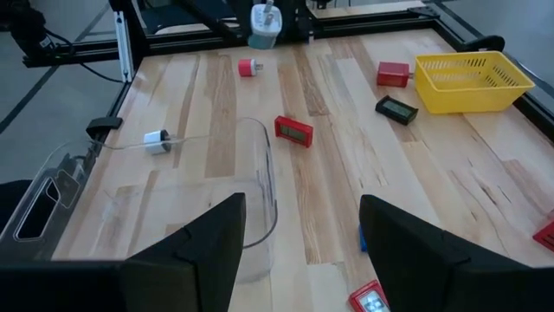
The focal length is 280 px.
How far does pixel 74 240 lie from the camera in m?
0.368

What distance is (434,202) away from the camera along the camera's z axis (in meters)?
0.374

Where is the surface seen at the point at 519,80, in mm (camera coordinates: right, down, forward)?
(400, -127, 458)

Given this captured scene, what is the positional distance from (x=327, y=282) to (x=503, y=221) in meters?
0.238

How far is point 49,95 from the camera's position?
2.147m

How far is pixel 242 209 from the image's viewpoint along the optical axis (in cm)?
9.7

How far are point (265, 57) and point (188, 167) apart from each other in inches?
13.60

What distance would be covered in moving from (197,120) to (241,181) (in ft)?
0.560

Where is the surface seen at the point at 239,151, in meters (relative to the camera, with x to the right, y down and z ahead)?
(-0.061, -0.010, 0.459)

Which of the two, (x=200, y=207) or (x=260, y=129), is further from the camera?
(x=260, y=129)

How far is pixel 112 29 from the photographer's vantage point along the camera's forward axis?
9.415 feet

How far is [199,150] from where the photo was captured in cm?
46.6

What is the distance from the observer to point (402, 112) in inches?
18.81

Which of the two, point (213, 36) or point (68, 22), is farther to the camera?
point (68, 22)

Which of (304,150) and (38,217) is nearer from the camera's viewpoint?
(38,217)

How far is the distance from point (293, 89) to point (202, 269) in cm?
52.7

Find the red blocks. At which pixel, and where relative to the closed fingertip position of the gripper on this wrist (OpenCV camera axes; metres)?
[294, 130], offset (0.018, -0.061, 0.337)

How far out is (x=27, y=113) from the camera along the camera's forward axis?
2.000 metres
